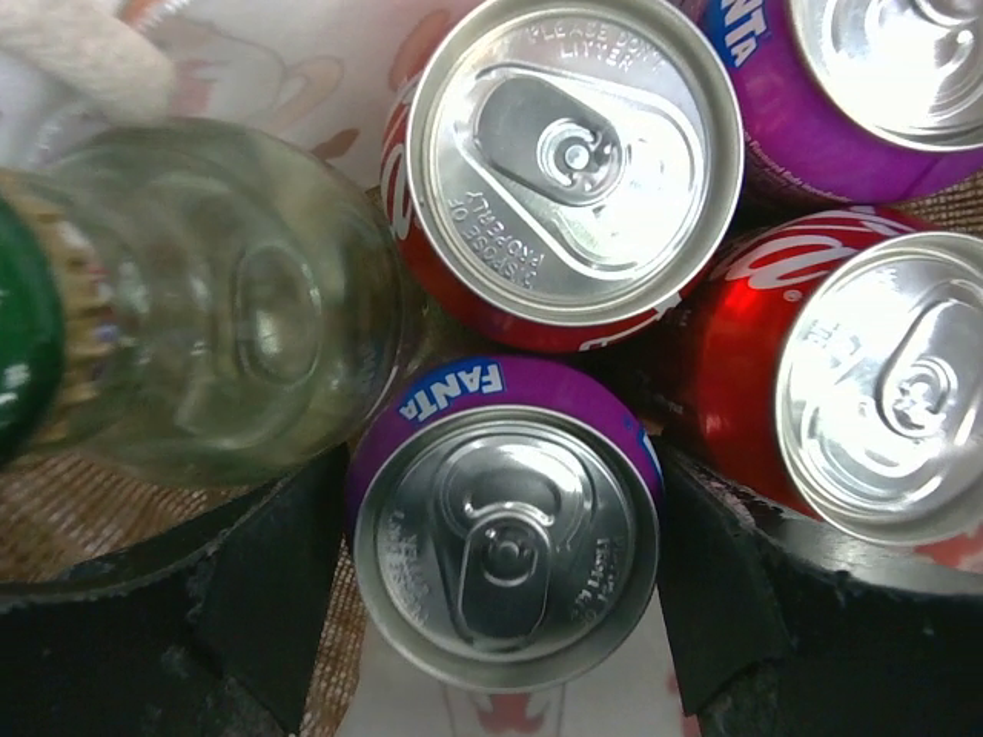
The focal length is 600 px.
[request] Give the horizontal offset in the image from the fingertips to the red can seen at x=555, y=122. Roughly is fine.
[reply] right: 1 cm
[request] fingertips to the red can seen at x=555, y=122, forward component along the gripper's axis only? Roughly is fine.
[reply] 1 cm
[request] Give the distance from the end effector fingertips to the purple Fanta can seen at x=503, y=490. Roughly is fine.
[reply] 5 cm
